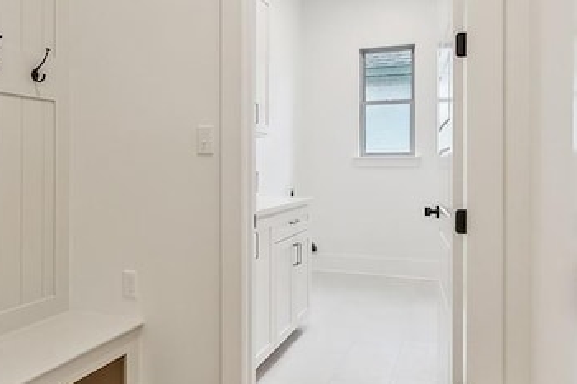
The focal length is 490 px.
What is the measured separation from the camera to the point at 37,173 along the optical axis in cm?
197

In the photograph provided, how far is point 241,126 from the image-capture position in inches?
72.5

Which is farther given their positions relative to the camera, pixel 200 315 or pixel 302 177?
pixel 302 177

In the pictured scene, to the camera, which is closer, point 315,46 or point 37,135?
point 37,135

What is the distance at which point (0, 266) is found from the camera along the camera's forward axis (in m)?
1.83

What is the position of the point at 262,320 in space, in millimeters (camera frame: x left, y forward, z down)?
(140, 2610, 665)

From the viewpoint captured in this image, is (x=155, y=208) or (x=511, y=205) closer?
(x=511, y=205)

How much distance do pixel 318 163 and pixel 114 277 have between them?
3.37m

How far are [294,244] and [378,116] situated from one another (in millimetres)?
2470

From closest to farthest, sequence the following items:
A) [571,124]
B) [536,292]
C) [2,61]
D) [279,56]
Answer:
[571,124] < [536,292] < [2,61] < [279,56]

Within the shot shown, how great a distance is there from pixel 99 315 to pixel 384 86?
3779 mm

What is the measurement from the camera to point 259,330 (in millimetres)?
2579

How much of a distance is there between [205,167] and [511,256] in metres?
1.11

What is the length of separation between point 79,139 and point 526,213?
175cm

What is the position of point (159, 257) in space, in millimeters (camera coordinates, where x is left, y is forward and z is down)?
(529, 1998, 264)

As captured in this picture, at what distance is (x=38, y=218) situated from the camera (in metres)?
1.99

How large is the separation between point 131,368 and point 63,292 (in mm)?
447

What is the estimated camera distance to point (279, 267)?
279 cm

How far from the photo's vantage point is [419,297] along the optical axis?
428cm

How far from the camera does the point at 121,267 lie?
2057 millimetres

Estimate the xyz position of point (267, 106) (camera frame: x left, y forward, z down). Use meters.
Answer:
(0.18, 3.99, -0.70)

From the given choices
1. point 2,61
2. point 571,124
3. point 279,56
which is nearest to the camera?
point 571,124

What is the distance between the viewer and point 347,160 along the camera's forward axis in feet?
16.8
